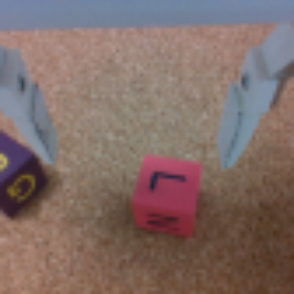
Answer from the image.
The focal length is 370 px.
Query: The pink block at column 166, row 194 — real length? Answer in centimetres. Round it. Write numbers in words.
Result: four centimetres
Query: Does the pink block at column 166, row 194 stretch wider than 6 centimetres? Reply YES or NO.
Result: NO
